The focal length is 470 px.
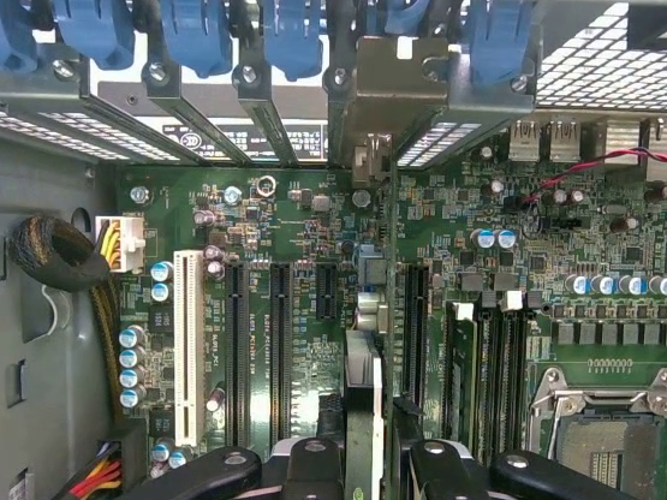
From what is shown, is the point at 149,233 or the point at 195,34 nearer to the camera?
the point at 195,34

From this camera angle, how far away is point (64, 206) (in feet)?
0.611

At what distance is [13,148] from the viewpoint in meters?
0.157

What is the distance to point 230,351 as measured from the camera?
0.217 meters

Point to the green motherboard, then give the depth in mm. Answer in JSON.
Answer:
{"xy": [561, 271], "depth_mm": 219}

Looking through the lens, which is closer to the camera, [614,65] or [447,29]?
[447,29]

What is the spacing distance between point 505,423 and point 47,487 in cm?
19.4

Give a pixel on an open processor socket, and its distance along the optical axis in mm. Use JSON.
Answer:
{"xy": [608, 438], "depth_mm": 220}

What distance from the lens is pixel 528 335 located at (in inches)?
8.64

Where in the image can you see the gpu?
[364,415]

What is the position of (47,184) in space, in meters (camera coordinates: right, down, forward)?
(-0.105, -0.024, 0.175)

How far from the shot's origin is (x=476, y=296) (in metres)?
0.219

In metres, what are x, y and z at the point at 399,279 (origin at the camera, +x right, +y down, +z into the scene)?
(0.030, 0.014, 0.217)

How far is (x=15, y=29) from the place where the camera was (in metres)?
0.096

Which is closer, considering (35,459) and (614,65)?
(614,65)

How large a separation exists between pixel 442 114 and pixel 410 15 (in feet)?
0.082

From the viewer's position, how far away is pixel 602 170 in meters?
0.208

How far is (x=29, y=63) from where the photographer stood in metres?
0.102

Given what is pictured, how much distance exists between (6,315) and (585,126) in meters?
0.231

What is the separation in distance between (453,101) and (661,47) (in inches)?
1.61
